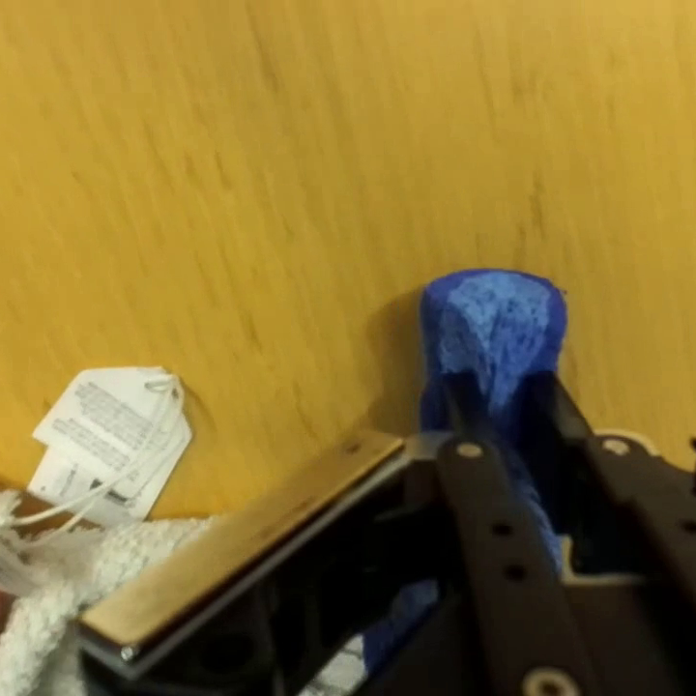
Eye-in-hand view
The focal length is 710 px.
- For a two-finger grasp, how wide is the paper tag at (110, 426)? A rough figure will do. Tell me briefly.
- Somewhere near 35 mm.
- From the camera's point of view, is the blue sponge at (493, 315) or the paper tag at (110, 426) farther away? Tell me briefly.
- The farther one is the paper tag.
